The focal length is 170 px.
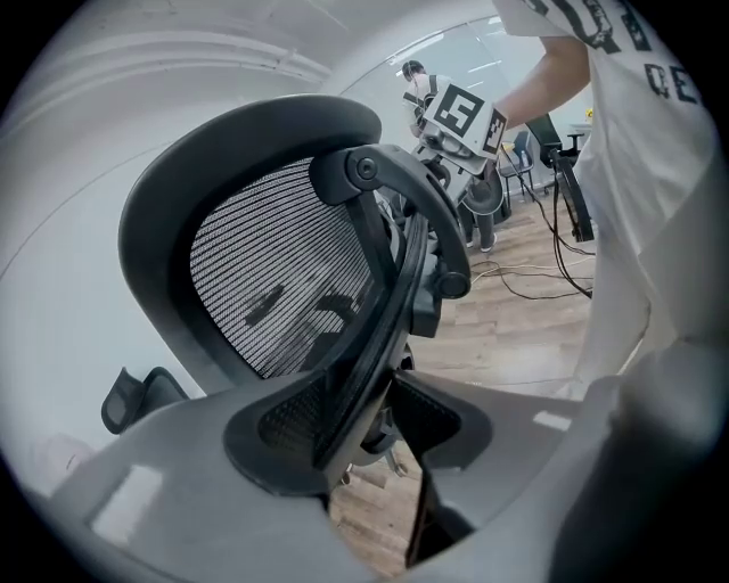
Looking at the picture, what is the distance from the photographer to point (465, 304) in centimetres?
110.5

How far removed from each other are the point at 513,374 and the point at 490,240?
1.196m

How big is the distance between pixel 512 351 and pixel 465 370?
0.273 meters

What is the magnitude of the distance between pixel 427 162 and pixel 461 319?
42.07 inches

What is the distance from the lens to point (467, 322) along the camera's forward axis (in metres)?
0.993

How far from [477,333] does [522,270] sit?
63.3cm

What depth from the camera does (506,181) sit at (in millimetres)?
1448

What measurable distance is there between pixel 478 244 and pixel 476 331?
0.988 meters

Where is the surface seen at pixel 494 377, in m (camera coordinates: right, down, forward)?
(0.657, 0.449, 0.669)

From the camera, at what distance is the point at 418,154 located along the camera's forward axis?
0.754 feet

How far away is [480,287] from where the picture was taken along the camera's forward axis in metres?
1.126

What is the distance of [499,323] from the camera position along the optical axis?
85.1 cm

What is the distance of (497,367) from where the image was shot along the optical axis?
2.281ft

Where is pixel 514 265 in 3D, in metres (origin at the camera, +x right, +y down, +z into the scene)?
(1.164, -0.166, 1.059)

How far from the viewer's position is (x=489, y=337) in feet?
2.740

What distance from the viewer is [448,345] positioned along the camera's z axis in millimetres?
962

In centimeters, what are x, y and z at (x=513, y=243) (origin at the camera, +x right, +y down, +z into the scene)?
(134.5, -39.7, 121.7)
